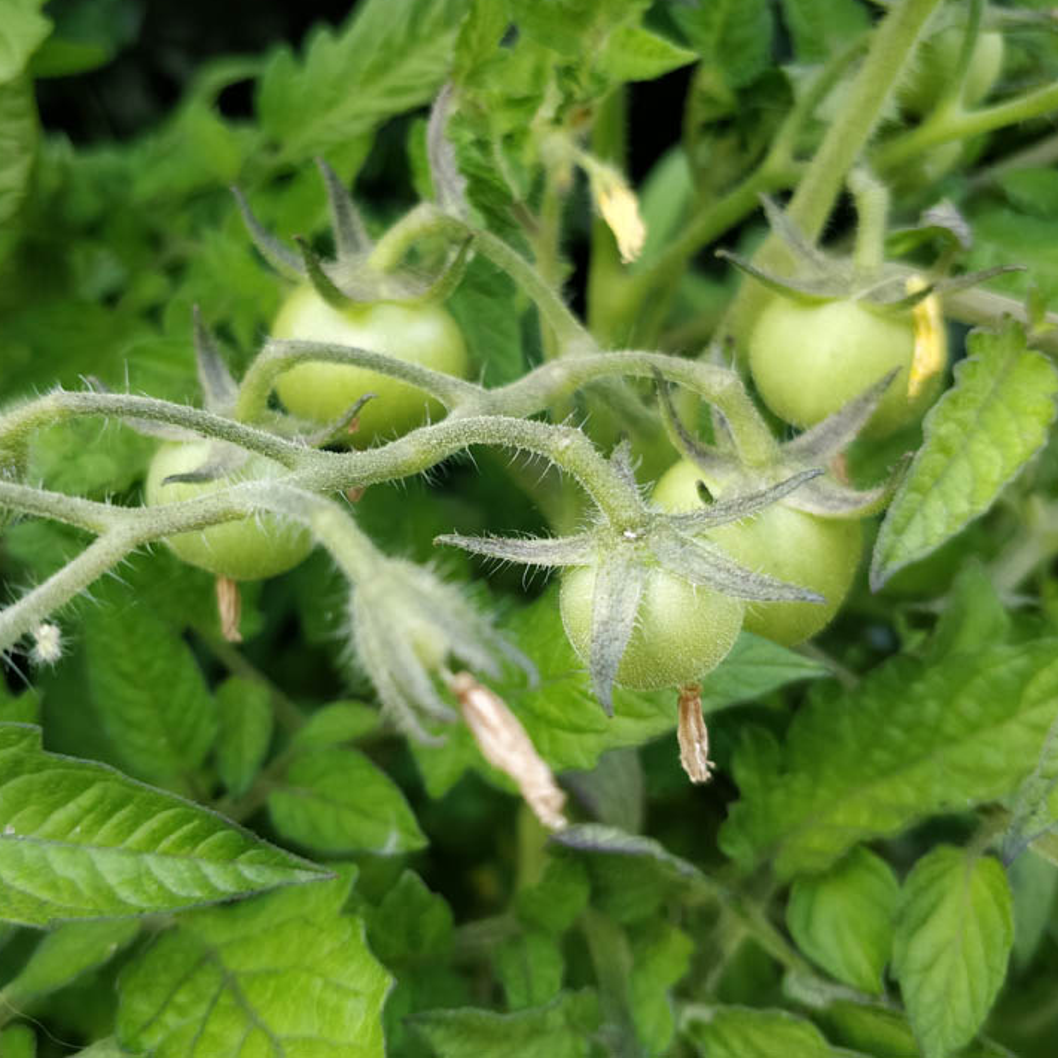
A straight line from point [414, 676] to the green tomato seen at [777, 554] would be 4.9 centimetres long.
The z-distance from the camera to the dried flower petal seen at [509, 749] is 15.5 centimetres.
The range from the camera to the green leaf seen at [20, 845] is 18.6 centimetres.
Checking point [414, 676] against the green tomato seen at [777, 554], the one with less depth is point [414, 676].
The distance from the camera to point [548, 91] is 22.0 centimetres.
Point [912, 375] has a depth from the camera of 20.4 centimetres.
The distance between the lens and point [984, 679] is 21.0 centimetres.
